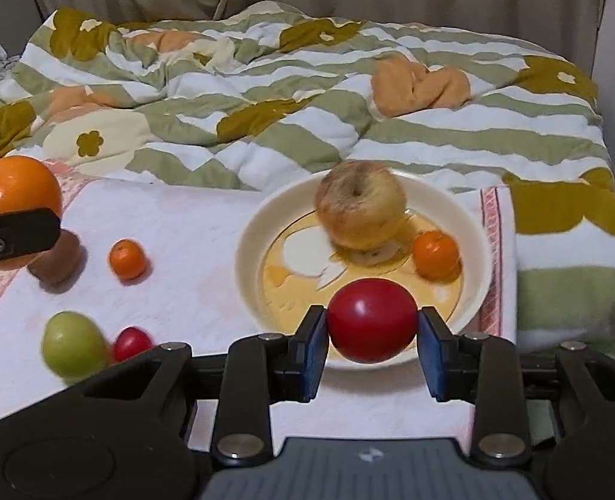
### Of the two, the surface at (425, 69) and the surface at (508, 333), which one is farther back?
surface at (425, 69)

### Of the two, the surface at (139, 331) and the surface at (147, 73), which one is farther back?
surface at (147, 73)

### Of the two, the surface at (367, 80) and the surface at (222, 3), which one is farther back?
surface at (222, 3)

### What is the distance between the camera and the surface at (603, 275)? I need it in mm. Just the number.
435

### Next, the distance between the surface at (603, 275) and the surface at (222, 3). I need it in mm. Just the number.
1388

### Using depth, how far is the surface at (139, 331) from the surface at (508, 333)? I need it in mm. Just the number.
275

